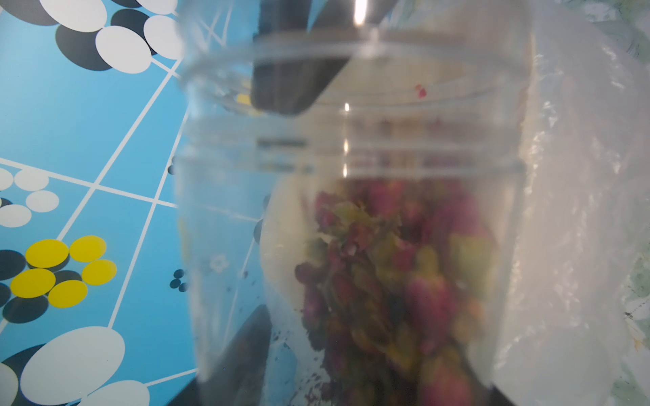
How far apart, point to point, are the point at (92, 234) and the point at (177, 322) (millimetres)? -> 184 mm
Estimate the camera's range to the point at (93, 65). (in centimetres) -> 29 cm
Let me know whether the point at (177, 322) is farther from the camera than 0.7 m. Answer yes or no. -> No
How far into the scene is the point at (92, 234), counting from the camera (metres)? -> 0.31 m
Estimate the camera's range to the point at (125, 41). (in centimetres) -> 31 cm
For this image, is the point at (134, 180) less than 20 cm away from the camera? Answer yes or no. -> No
